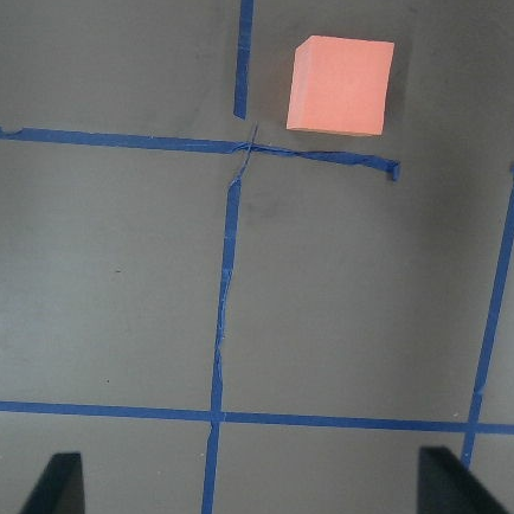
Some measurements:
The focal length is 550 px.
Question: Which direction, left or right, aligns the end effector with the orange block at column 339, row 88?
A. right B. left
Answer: A

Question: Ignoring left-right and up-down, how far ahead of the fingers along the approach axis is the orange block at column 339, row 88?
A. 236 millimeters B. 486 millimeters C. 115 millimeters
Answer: A

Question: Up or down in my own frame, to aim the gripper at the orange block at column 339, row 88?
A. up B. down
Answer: A

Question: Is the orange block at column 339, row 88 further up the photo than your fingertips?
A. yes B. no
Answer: A

